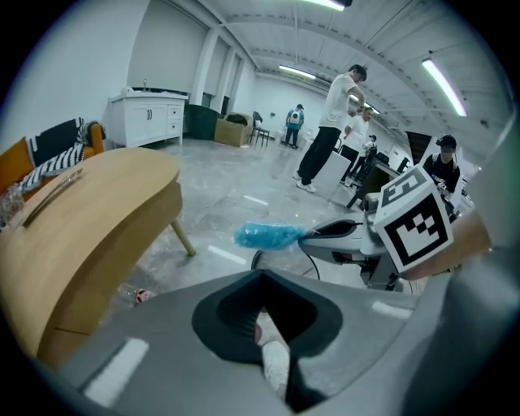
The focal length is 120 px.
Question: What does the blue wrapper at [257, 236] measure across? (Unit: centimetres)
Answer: 4.1 cm

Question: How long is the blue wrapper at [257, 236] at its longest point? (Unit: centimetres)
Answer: 10.1 cm

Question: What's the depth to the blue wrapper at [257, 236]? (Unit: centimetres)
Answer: 18.1 cm

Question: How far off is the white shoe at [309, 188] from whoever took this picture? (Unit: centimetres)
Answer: 154.5 cm

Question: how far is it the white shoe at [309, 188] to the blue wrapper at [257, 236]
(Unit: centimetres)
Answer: 153.2 cm

